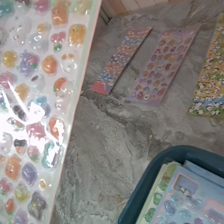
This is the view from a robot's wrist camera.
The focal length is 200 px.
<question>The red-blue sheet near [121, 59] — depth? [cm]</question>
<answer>59.3</answer>
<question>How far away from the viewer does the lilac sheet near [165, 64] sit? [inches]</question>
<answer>18.2</answer>
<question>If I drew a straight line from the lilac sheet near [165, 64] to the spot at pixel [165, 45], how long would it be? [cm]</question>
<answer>6.1</answer>
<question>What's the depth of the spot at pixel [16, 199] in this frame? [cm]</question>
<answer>13.1</answer>
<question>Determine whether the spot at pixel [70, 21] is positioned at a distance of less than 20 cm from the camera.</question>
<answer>yes</answer>
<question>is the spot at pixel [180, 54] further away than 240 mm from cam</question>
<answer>yes</answer>
